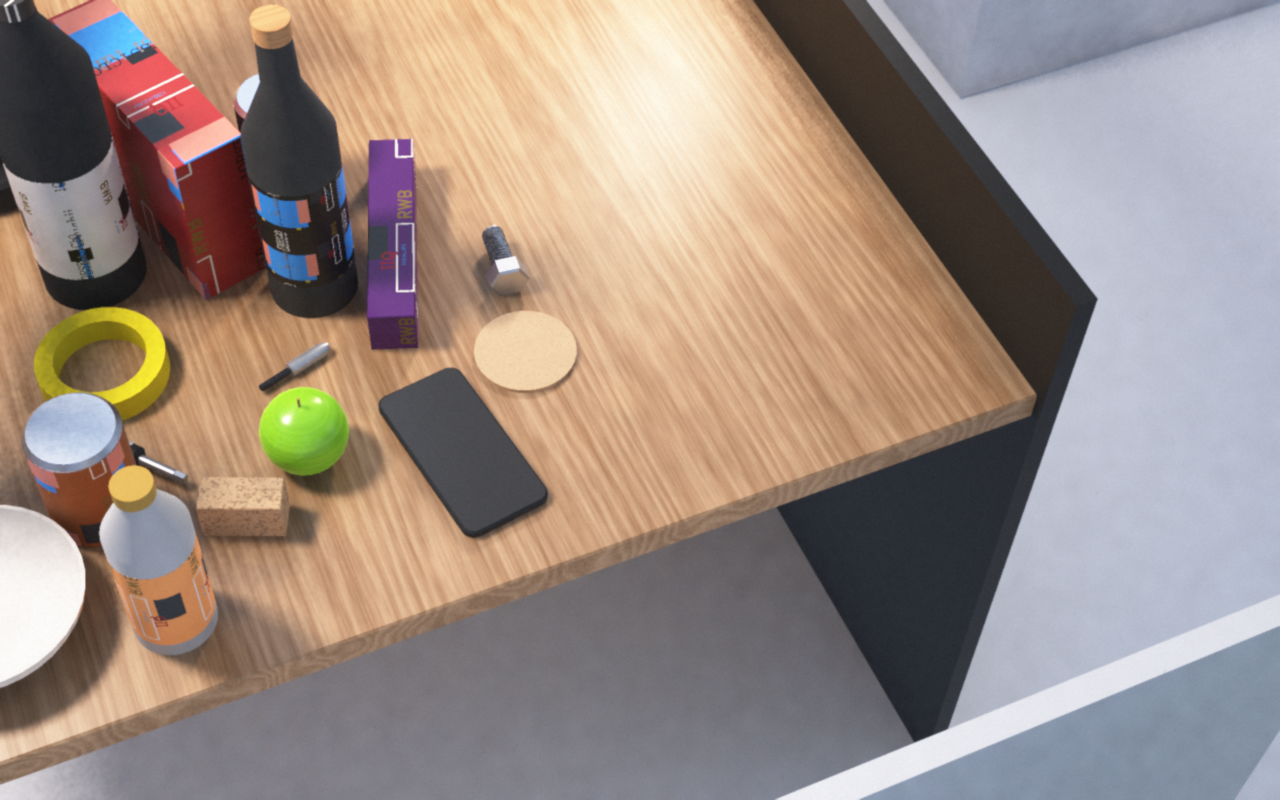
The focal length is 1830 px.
Can you tell how far the bottle at (x=296, y=179) is from the camera?
[A] 3.07 m
[B] 1.45 m
Answer: [B] 1.45 m
Can you tell how far the coaster at (x=525, y=351) is from the camera?
[A] 1.56 m
[B] 7.25 m
[C] 3.36 m
[D] 0.72 m
Answer: [A] 1.56 m
Can you tell how far the plug at (x=298, y=364) is from the camera?
[A] 0.79 m
[B] 2.99 m
[C] 5.83 m
[D] 1.53 m
Answer: [D] 1.53 m
Can you tell how far the box at (x=392, y=245) is from the camera?
[A] 1.02 m
[B] 0.66 m
[C] 1.57 m
[D] 0.43 m
Answer: [C] 1.57 m
